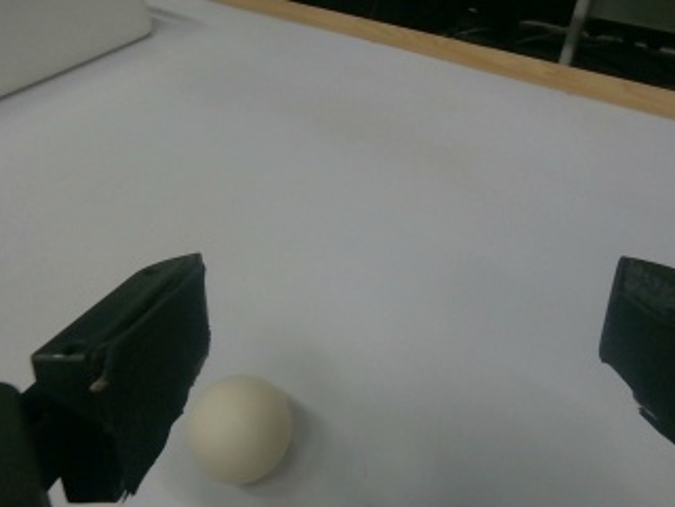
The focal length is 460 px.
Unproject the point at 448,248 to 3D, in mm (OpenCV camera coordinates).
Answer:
(68, -3, 278)

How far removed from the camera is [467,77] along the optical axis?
0.425 metres

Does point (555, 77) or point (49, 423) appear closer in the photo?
point (49, 423)

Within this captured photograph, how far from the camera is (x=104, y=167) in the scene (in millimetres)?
345

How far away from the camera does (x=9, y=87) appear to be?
1.355 ft

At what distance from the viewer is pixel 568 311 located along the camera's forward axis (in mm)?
243

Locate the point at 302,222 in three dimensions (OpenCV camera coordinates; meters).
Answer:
(-0.022, -0.020, 0.298)

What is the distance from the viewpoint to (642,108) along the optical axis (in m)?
0.404

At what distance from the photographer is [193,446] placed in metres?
0.175

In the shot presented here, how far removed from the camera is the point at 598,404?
8.15 inches

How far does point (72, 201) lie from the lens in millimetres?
318

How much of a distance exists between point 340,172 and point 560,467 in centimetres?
22.7

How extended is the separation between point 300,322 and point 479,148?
0.201 metres

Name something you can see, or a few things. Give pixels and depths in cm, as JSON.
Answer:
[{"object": "ball", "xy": [239, 429], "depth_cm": 17.0}]

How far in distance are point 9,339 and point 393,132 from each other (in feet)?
0.935

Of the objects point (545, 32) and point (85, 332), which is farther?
point (545, 32)

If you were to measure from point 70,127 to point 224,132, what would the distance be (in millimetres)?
128

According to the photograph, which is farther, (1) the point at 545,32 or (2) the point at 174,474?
(1) the point at 545,32
